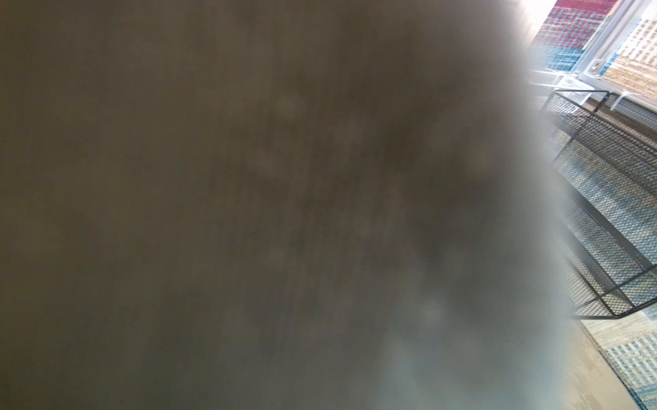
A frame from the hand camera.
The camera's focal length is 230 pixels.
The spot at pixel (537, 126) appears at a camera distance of 5.8cm.
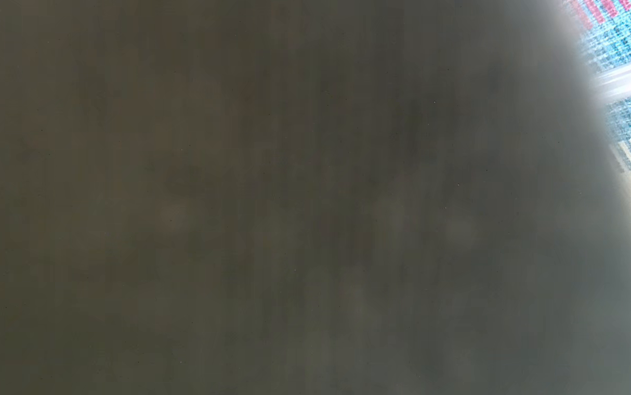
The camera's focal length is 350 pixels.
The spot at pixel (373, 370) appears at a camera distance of 5.0cm.
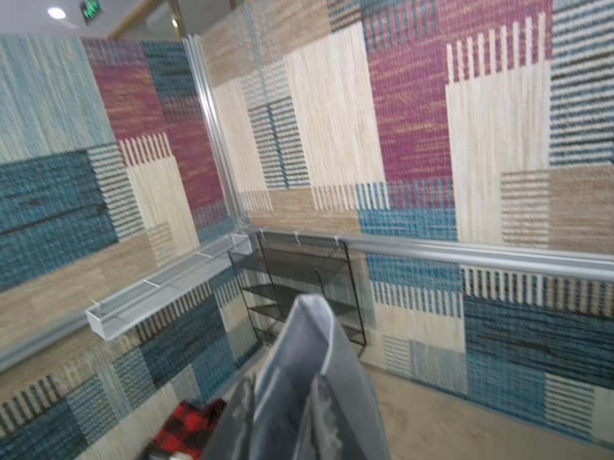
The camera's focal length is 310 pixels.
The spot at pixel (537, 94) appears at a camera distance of 49.7cm.
